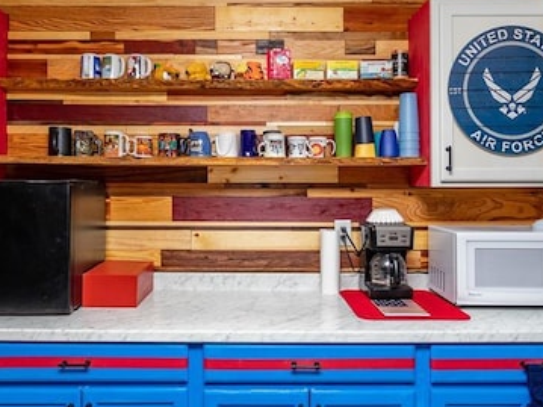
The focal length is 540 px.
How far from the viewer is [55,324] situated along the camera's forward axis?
1.79 metres

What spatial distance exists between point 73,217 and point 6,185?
27 cm

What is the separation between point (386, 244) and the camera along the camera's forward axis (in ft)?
7.48

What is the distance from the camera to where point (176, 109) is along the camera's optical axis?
253cm

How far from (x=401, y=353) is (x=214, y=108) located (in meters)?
1.36

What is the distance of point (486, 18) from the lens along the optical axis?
2361 mm

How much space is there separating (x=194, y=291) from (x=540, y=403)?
54.4 inches

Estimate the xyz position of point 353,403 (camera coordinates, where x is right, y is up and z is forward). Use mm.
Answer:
(270, -679, 1871)

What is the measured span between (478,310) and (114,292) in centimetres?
144

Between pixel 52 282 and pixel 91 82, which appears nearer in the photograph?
pixel 52 282

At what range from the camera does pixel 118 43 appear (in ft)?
8.29

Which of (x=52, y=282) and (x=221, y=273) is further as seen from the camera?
(x=221, y=273)

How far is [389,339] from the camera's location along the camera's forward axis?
1887 mm

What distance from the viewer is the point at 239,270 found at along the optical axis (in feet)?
8.38

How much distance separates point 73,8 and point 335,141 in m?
1.39

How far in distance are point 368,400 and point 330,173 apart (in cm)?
109

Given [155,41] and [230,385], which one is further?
[155,41]

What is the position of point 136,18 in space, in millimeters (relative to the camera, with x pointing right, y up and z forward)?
(-644, 879, 2530)

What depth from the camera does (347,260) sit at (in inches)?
103

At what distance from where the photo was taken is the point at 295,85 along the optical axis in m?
2.43

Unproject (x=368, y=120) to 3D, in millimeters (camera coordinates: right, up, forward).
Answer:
(411, 362, 2465)
